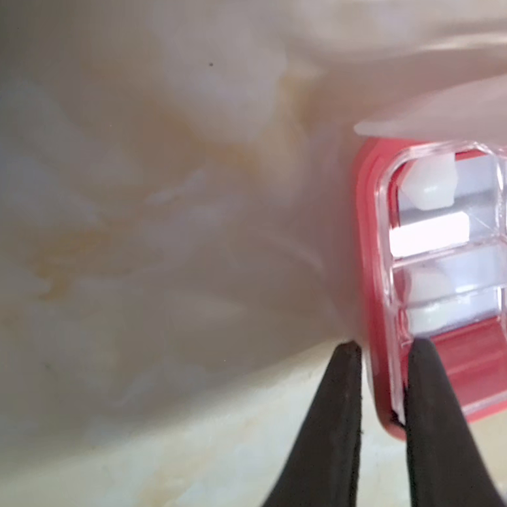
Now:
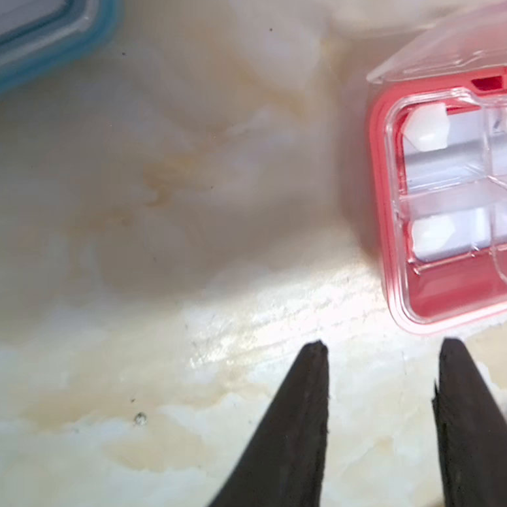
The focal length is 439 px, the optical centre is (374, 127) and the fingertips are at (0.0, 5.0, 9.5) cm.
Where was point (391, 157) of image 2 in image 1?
[384, 226]
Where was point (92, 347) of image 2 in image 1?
out of view
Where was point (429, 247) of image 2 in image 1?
[425, 325]
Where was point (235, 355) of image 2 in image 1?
[162, 476]
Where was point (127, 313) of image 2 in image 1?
[10, 439]
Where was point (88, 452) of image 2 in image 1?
out of view
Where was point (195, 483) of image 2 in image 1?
out of view
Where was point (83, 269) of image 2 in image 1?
out of view
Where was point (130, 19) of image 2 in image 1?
[0, 51]
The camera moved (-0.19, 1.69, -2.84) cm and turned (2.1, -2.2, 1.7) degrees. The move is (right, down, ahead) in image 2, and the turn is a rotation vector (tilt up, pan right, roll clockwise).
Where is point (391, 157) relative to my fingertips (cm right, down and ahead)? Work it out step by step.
In image 1: (384, 226)
Lens distortion: small
Without the rotation = (384, 226) rotated by (-2.1, 2.2, -1.7) degrees = (404, 243)
Shift in y = 243 − 157 = 86 px
Pixels from centre = 243 − 127 = 116 px
Depth = (focal length × move down − pixels from centre × move ahead) ÷ shift = (439 × 1.69 − 116 × (-2.84)) ÷ 86 = (741.91 − (-329.44)) ÷ 86 = 1071.35 ÷ 86 = 12.5 cm
Right of the camera = (x − centre x) × depth ÷ focal length = (391 − 374) × 12.5 ÷ 439 = 0.5 cm
Down from the camera = (y − centre y) × depth ÷ focal length = (157 − 127) × 12.5 ÷ 439 = 0.9 cm
Offset = (right, down, depth) − fingertips = (0.5, 0.9, 12.5) − (0.0, 5.0, 9.5) = (0.5, -4.1, 3.0) cm
Would closing now pinch that exact spot? no
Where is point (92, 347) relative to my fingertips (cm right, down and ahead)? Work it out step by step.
In image 1: out of view, so can't triangulate
Depth by eye ≈ 11.3 cm
Right of the camera ≈ -7.3 cm
Down from the camera ≈ 5.3 cm
Offset = (right, down, depth) − fingertips = (-7.3, 5.3, 11.3) − (0.0, 5.0, 9.5) = (-7.3, 0.3, 1.8) cm
Would closing now pinch that exact spot? no
